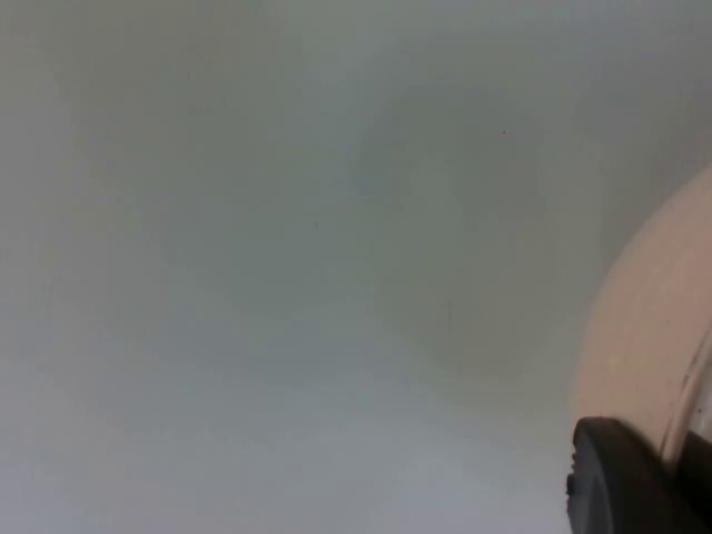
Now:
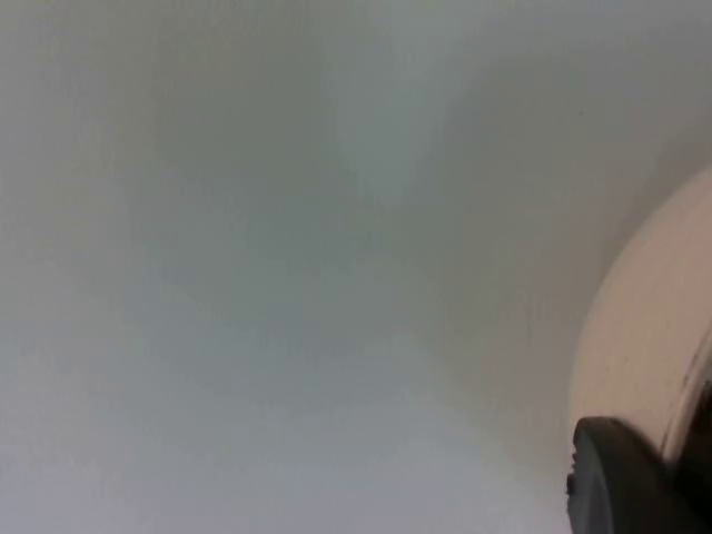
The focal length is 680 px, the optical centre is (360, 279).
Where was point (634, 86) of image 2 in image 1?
[546, 119]
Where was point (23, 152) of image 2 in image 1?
[10, 130]
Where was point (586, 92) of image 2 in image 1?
[507, 121]
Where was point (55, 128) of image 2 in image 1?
[41, 110]
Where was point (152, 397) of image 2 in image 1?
[111, 359]
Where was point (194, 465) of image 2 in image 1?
[145, 423]
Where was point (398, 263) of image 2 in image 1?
[341, 253]
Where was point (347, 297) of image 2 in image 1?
[294, 280]
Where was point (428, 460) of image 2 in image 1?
[356, 427]
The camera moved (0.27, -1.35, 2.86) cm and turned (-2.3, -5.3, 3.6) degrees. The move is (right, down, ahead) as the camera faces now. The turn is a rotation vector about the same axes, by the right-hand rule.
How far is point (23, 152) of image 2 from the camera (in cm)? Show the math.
Match in image 1: (10, 130)
Lens distortion: small
Corrected for the turn = (10, 130) rotated by (2.3, 5.3, -3.6) degrees = (74, 128)
Shift in x = 74 − 23 = 51 px
Pixels from centre = 74 − 360 = -286 px
Depth = (focal length × move right − pixels from centre × move ahead) ÷ shift = (680 × 0.27 − (-286) × 2.86) ÷ 51 = (183.6 − (-817.96)) ÷ 51 = 1001.56 ÷ 51 = 19.6 cm
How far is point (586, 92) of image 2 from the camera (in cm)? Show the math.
Match in image 1: (507, 121)
Lens distortion: small
Corrected for the turn = (507, 121) rotated by (2.3, 5.3, -3.6) degrees = (565, 76)
Shift in x = 565 − 586 = -21 px
Pixels from centre = 565 − 360 = 205 px
Depth = (focal length × move right − pixels from centre × move ahead) ÷ shift = (680 × 0.27 − 205 × 2.86) ÷ (-21) = (183.6 − 586.3) ÷ (-21) = -402.7 ÷ (-21) = 19.2 cm
